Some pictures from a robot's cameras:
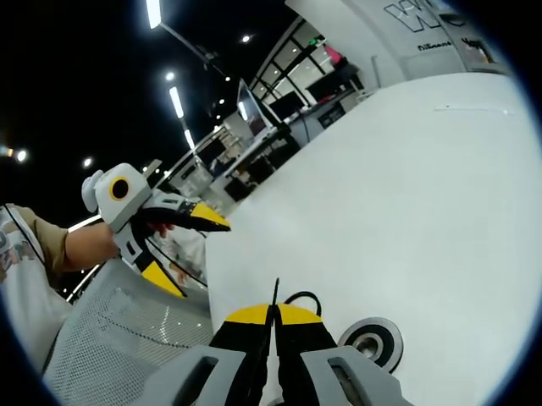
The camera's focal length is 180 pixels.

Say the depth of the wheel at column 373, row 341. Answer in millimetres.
Somewhere near 72 mm.
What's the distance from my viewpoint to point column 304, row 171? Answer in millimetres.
Somewhere near 417 mm.
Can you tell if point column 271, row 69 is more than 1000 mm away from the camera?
yes
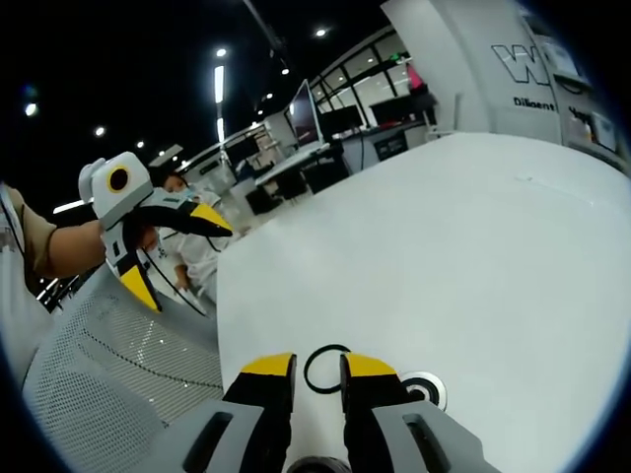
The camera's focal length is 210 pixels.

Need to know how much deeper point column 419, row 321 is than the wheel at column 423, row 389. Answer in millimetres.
I'd say 62 mm.
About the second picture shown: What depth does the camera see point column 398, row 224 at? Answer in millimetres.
Point column 398, row 224 sits about 290 mm away.
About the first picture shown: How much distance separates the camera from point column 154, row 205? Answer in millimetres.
Looks like 190 mm.
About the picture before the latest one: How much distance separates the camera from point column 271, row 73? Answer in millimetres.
About 2994 mm.
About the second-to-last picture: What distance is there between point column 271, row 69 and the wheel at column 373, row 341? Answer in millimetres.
Estimated: 4258 mm.
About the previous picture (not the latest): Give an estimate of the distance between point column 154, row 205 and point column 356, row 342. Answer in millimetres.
Approximately 243 mm.
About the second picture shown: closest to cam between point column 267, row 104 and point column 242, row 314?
Point column 242, row 314, it seems.
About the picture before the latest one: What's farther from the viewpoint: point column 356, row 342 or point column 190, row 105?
Point column 190, row 105, I'd say.
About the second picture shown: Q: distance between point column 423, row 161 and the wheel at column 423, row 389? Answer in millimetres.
My estimate is 583 mm.
